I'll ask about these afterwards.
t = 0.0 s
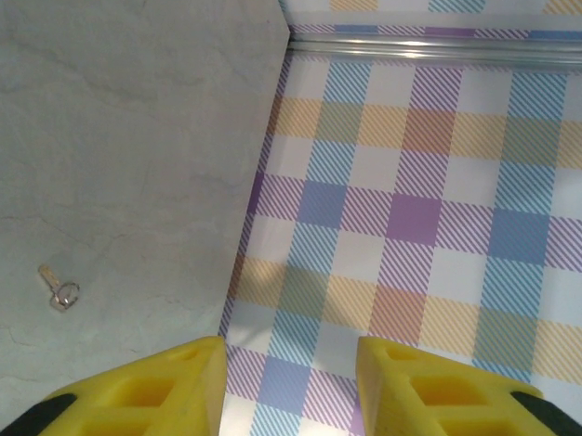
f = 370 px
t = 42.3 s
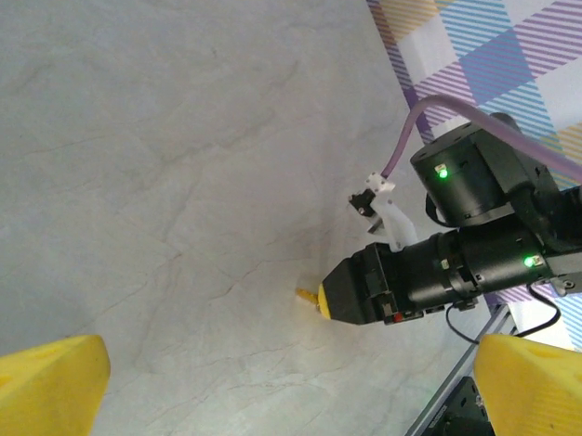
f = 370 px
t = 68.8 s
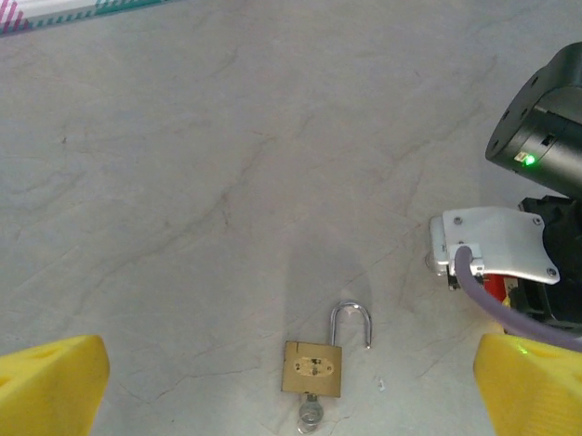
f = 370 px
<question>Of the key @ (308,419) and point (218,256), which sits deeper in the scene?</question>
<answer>Point (218,256).</answer>
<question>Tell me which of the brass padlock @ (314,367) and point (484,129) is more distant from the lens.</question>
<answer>Point (484,129).</answer>
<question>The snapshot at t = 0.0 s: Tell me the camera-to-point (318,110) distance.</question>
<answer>Approx. 0.768 m.</answer>
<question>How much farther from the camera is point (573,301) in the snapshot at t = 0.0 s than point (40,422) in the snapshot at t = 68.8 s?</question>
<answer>0.524 m.</answer>
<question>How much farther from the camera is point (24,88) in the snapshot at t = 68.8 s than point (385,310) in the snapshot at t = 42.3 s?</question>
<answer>0.121 m.</answer>
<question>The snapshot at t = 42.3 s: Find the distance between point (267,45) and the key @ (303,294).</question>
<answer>Approx. 0.295 m.</answer>
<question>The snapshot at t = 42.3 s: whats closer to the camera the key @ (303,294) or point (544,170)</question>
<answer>Point (544,170).</answer>
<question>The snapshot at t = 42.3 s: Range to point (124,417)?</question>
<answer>Approx. 0.244 m.</answer>
